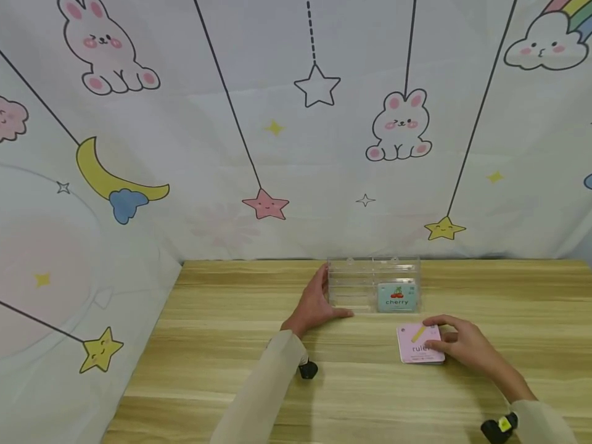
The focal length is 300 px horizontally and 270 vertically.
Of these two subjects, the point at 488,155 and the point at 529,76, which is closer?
the point at 529,76

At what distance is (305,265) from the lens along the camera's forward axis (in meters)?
0.787

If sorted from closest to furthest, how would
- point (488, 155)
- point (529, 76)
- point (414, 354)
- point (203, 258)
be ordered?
point (529, 76)
point (488, 155)
point (414, 354)
point (203, 258)

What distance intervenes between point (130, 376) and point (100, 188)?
0.421 meters

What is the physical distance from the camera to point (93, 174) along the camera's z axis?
1.930 ft

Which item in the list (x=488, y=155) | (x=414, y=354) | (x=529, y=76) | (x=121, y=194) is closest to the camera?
(x=529, y=76)

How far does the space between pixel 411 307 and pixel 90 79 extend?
737 millimetres

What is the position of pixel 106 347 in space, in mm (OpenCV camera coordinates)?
(-354, 261, 586)

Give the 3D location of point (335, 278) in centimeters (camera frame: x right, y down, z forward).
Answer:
(9.3, 14.5, 69.4)

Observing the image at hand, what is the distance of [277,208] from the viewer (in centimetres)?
67.1

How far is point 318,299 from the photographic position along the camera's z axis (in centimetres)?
63.9

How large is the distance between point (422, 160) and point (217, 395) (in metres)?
0.621

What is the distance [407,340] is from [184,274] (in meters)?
0.569

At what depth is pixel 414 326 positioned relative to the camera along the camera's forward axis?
0.619 metres

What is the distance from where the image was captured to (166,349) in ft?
2.173

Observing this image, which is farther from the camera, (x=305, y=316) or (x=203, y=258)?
(x=203, y=258)

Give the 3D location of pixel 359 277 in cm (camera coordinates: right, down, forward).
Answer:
(14.5, 14.0, 68.4)

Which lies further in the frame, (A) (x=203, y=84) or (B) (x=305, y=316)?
(B) (x=305, y=316)

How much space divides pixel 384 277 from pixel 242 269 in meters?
0.360

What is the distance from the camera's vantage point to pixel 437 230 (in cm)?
68.9

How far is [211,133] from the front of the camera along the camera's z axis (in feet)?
1.778

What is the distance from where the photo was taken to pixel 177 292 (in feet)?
2.514

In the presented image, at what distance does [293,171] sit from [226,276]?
1.196 ft
